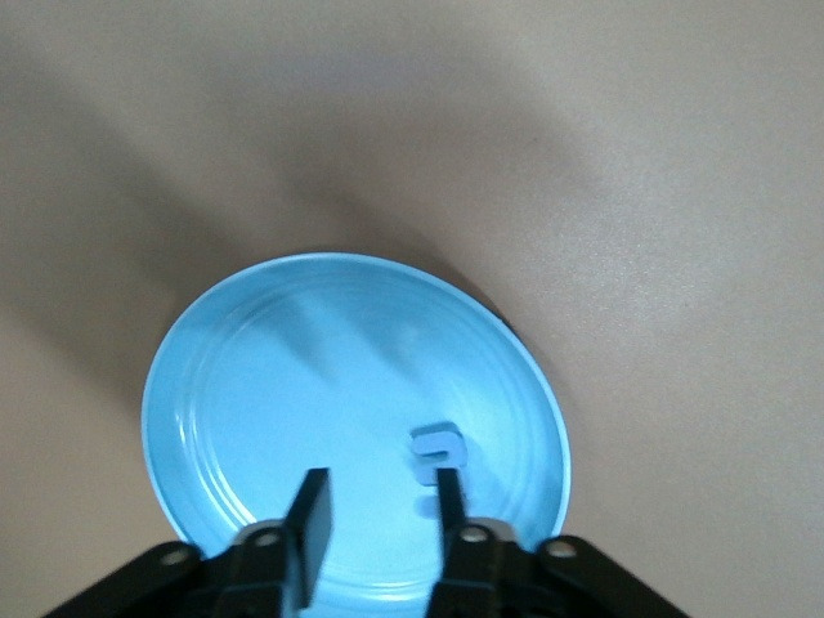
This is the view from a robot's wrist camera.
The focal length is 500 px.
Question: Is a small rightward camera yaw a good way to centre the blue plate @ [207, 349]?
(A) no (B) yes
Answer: (A)

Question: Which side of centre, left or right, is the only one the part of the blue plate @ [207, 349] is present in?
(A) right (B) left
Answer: (B)

